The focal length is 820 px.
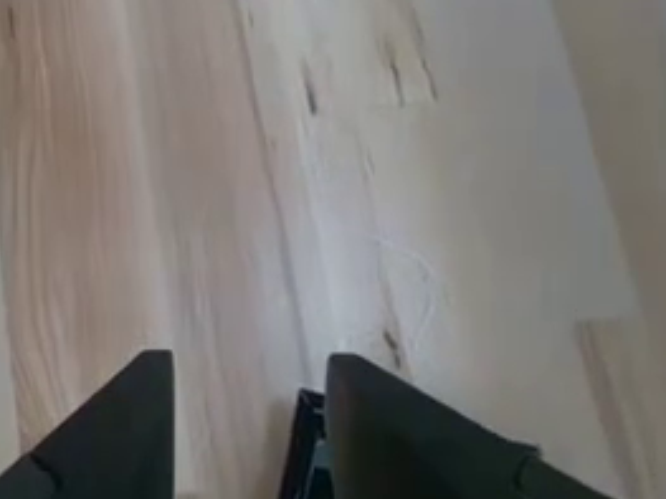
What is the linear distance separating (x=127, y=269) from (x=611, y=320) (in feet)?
0.443

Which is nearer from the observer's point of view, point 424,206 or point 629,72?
point 424,206

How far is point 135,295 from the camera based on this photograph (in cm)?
21.5

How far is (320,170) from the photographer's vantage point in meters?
0.238

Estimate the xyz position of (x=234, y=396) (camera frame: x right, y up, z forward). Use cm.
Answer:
(-2.7, -3.9, 21.6)

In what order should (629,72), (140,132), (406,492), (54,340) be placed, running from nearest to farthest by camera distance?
(406,492) < (54,340) < (140,132) < (629,72)

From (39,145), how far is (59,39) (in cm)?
3.4

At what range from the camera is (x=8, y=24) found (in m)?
0.226

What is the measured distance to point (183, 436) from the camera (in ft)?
0.688

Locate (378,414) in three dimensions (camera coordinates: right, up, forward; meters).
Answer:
(0.004, -0.017, 0.088)

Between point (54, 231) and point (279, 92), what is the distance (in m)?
0.077

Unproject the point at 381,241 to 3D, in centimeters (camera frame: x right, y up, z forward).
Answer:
(1.2, 0.2, 23.6)

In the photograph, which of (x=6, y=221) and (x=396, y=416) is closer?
(x=396, y=416)

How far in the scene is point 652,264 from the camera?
0.255m

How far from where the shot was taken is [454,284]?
0.783 feet

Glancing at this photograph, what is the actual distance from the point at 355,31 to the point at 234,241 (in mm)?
76

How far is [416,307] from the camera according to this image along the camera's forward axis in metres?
0.234

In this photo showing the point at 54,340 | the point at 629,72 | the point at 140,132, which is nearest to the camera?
the point at 54,340

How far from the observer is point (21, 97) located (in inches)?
8.71

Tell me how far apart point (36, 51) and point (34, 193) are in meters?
0.043

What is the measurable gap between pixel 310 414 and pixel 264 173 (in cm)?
6.8

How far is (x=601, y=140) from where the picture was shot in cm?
26.1
